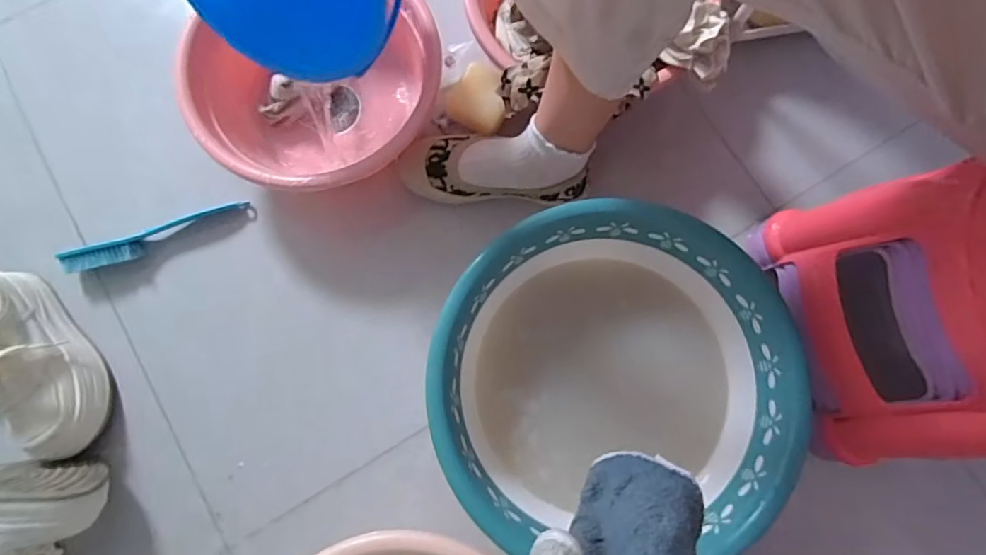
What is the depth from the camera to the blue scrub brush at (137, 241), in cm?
66.9
